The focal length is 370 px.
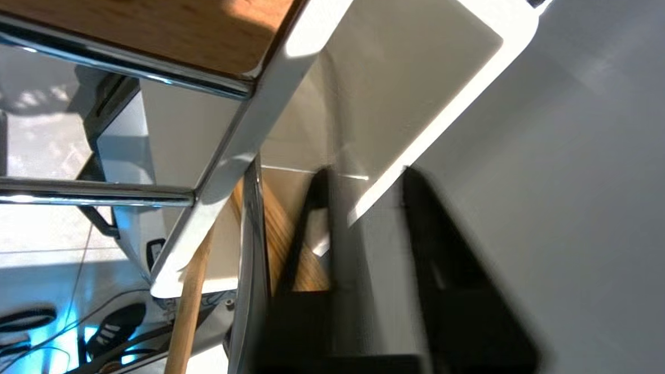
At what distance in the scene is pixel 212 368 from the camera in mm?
383

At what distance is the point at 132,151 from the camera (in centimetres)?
53.6

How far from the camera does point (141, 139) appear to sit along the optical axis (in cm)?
53.3

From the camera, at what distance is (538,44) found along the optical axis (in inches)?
16.54

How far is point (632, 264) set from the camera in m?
0.352

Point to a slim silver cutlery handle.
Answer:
(253, 261)

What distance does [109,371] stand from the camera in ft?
1.219

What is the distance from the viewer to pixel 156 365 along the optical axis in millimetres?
380

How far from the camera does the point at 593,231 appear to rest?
37.5 centimetres
